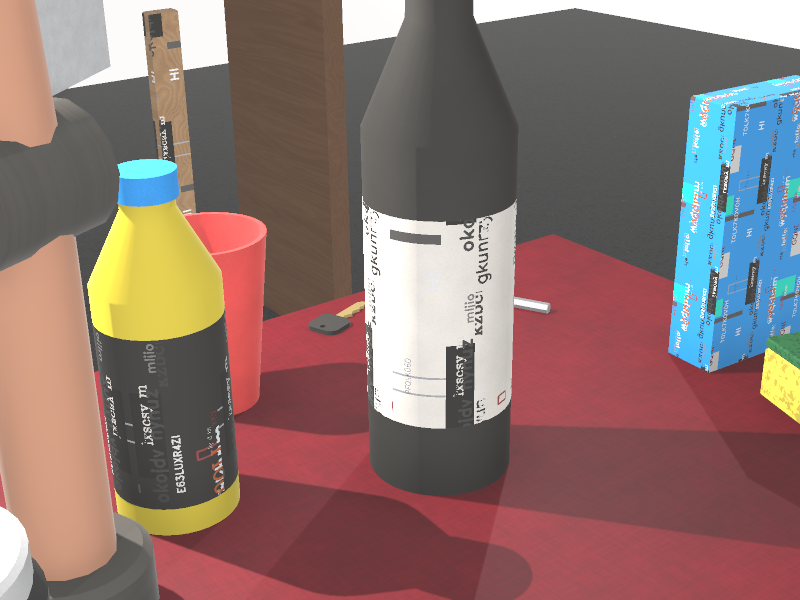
**Question:** Depth ordering question: the bottle at (163, 360) in front of the key at (334, 321) relative to the camera?
**Answer:** Yes

**Question:** What's the z-distance of the box at (738, 225) from the camera, in m? No need to be exact.
**Answer:** 0.68 metres.

**Question:** With the point at (384, 551) as zero, what's the depth of the point at (537, 197), in m? No need to be exact.
**Answer:** 3.10 metres farther.

**Question:** Who is nearer to the camera, the point at (721, 327) or the point at (22, 577)?
**Answer:** Closer: the point at (22, 577)

**Question:** Depth check: is the point at (427, 316) in front of the point at (691, 120) from the camera's point of view?
**Answer:** Yes

**Question:** i need the depth for the point at (551, 494)
[m] No need to be exact.
**Answer:** Estimated at 0.60 metres.

**Question:** dist the key at (334, 321) to the box at (738, 225), in m? No need to be exact.
**Answer:** Around 0.27 metres.

